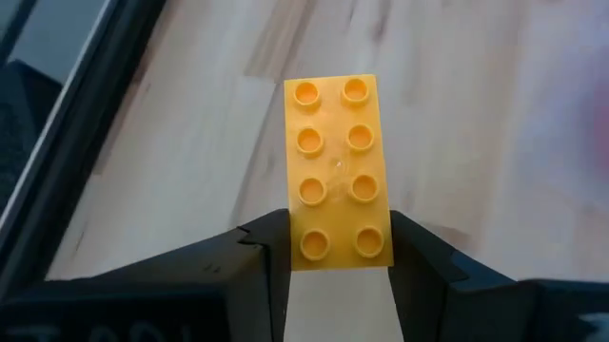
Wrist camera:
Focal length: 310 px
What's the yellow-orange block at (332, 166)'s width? I'd say 3.1 cm.
